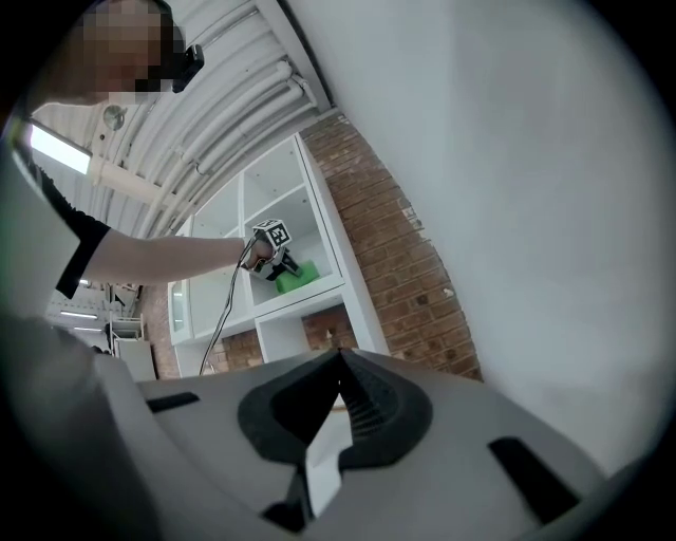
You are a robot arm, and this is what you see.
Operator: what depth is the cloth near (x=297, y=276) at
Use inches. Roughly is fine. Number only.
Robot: 20
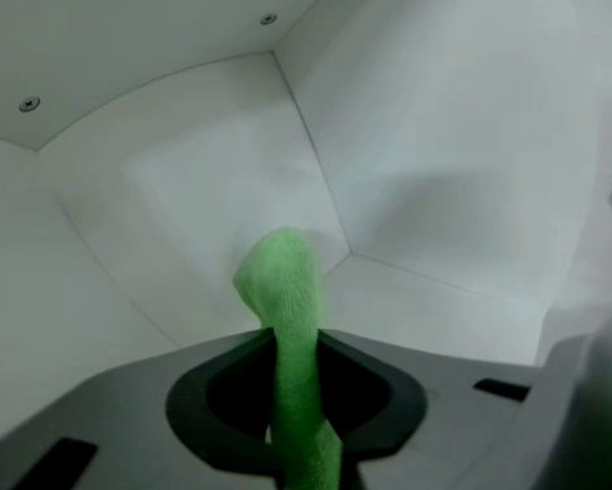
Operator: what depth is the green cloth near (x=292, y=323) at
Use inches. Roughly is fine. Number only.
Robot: 4
